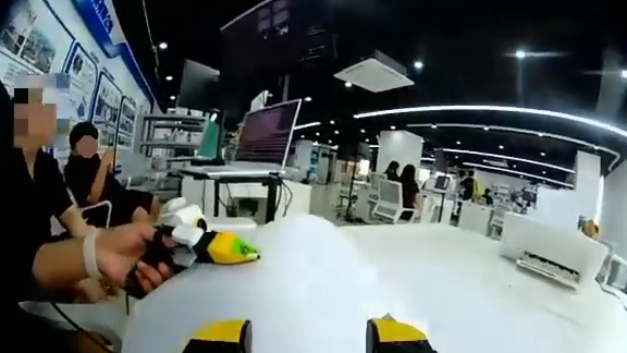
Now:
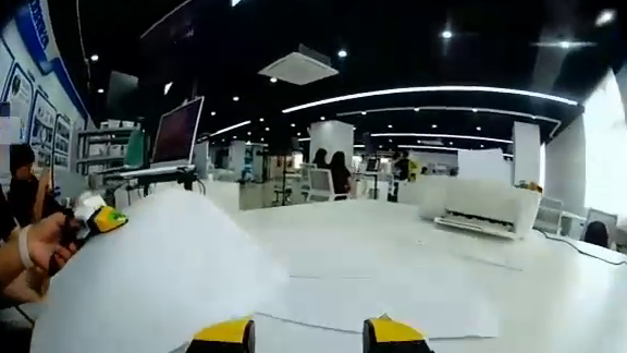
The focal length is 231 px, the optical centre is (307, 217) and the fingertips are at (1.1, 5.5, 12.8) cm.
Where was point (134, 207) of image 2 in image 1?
[244, 225]
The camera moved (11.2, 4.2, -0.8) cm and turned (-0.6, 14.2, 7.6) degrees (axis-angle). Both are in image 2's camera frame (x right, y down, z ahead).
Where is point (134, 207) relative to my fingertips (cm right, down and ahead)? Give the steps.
In image 1: (244, 225)
Lens distortion: too large to triangulate
Estimated depth ≈ 23.5 cm
Right of the camera ≈ -22.3 cm
Down from the camera ≈ -1.3 cm
From the fingertips = (right, down, depth) − fingertips = (-22.3, -1.3, 23.5) − (1.1, 5.5, 12.8) = (-23.4, -6.8, 10.7) cm
Between the fingers? no
